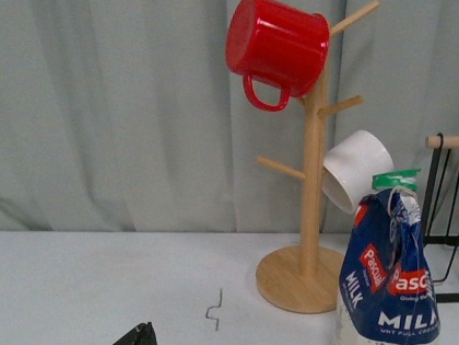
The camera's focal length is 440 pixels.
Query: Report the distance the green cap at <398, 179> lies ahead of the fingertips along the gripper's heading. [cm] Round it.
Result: 20cm or so.
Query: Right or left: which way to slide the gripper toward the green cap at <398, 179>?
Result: Looks like right.
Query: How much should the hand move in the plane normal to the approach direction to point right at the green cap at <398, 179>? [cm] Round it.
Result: Move the gripper 7cm right and 5cm down.
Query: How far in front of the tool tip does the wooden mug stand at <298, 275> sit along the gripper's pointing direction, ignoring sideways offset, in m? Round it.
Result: That'd be 0.36m.
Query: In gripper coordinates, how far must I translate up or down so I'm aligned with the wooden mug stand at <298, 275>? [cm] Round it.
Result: Move 24cm down.
